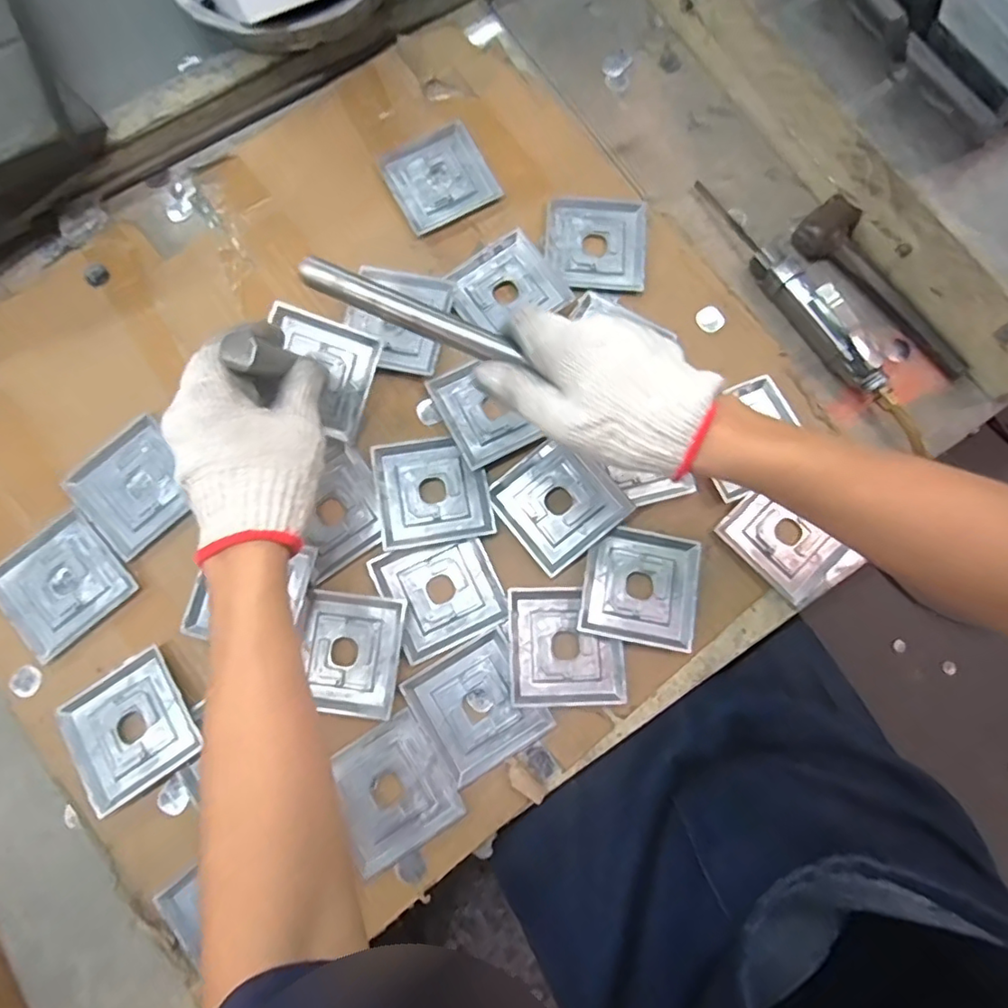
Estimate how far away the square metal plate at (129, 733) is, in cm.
44.3
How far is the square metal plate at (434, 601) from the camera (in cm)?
46.7
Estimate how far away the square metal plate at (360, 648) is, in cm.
45.5
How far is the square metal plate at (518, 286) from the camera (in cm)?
51.3
